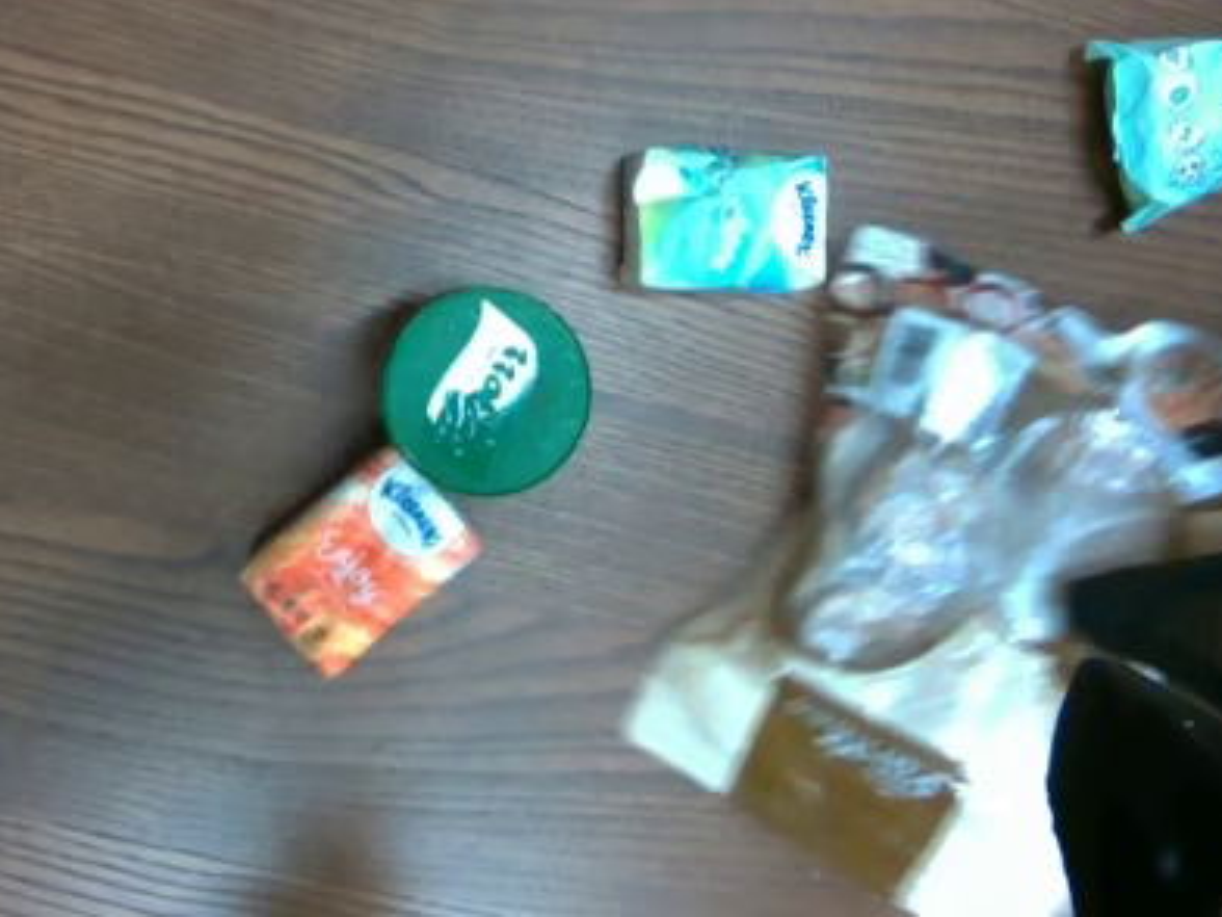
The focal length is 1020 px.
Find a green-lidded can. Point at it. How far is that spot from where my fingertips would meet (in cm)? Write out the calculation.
Where the fingertips would meet: pixel (463, 716), depth ≈ 9.5 cm
Green-lidded can: pixel (487, 388), depth ≈ 30.7 cm
Ahead = object depth - fingertip depth = 30.7 - 9.5 = 21.2 cm
Right of the fingertips ≈ 0.5 cm
Down from the fingertips ≈ -2.5 cm
Distance = √(ahead² + right² + down²) = √(21.2² + 0.5² + (-2.5)²) = 21.4 cm
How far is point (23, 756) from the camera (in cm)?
38.0
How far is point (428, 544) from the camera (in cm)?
36.7
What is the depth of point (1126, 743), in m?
0.077
